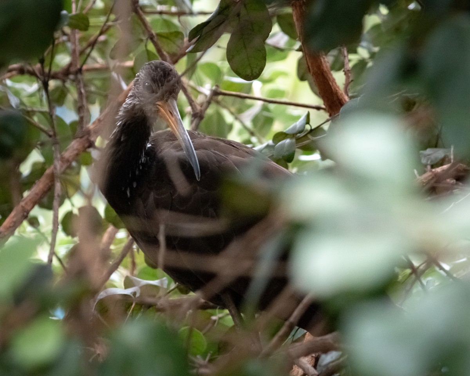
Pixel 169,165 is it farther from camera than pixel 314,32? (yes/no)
yes
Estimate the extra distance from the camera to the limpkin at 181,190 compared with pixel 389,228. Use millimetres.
471
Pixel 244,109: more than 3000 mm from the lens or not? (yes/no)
no
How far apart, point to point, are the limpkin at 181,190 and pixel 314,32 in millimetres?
434
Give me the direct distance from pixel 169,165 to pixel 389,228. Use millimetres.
524
